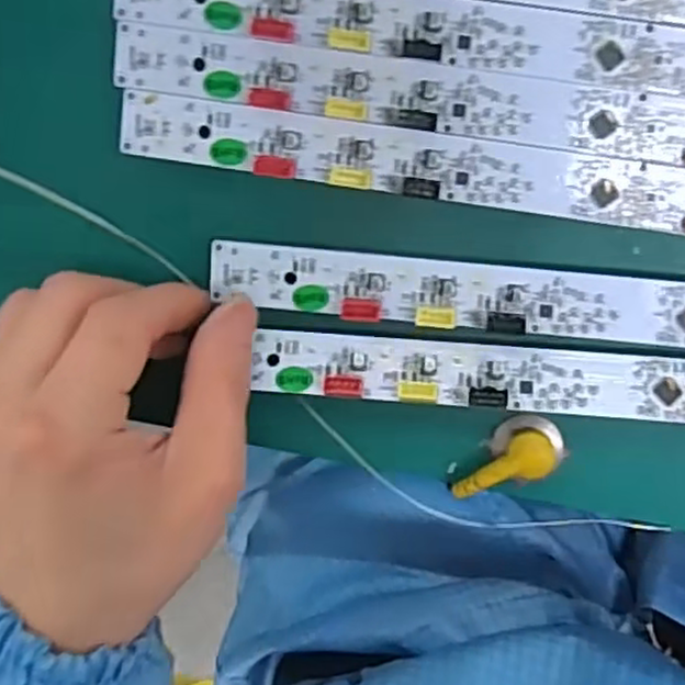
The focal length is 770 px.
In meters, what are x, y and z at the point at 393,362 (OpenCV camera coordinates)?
(0.018, 0.006, 0.264)

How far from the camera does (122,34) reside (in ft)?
0.82

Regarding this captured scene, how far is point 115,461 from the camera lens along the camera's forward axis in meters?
0.22

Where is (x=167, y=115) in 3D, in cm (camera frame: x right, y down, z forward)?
(-5.7, -7.6, 25.5)

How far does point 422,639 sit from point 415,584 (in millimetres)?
39

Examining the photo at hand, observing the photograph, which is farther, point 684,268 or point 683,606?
point 683,606

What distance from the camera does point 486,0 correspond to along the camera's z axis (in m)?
0.23

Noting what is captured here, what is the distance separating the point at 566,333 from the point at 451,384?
0.04 m

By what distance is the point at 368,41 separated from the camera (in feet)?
0.79

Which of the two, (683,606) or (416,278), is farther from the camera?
(683,606)

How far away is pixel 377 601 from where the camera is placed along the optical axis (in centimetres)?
40.7

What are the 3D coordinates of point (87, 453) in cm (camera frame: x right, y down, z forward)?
(-6.8, 2.9, 21.9)

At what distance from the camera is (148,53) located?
0.25 meters

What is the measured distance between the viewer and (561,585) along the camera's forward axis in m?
0.40

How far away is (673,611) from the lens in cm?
38.7

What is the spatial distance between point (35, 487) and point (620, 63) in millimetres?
212

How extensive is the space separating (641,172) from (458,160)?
0.194 feet

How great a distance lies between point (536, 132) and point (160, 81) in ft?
0.41

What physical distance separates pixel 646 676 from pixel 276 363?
0.602ft

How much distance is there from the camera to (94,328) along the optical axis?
0.766 ft
